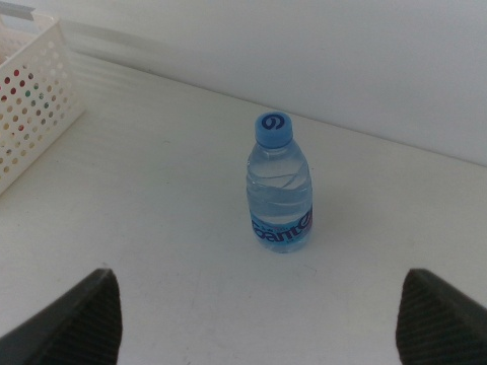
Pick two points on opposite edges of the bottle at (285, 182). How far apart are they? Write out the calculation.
True span ~ 5.8 cm
Endpoints: (247, 182), (310, 182)
Span in the image = 310 - 247 = 63 px
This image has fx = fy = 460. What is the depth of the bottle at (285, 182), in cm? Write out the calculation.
Distance from the camera = focal length * true span / span in the image = 460 * 5.8 / 63 = 42.3 cm
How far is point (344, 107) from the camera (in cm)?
58.3
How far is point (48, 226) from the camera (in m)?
0.540
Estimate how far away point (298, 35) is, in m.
0.541
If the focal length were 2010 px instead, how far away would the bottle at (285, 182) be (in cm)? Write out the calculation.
Distance from the camera = focal length * true span / span in the image = 2010 * 5.8 / 63 = 185.0 cm
